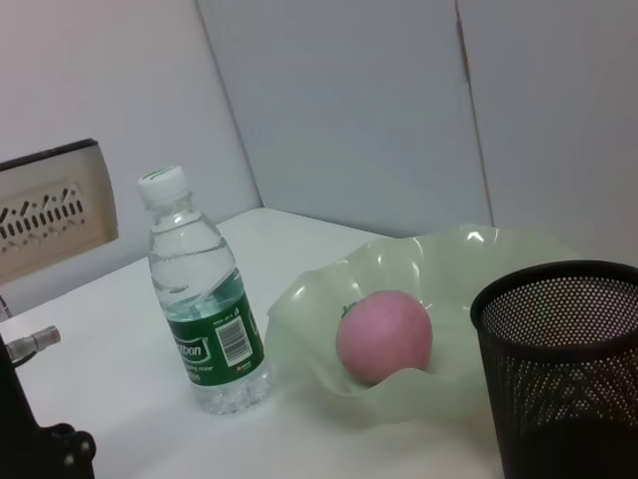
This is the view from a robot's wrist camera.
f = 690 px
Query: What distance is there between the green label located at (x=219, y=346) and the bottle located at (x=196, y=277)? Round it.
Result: 5cm.
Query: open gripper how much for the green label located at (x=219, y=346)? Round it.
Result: 6cm.
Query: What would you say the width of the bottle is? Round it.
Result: 6cm.
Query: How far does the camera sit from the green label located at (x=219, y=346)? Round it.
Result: 47cm.
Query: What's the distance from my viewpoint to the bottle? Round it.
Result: 46cm.
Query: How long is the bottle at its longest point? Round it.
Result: 18cm.
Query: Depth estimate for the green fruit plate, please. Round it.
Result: 54cm.
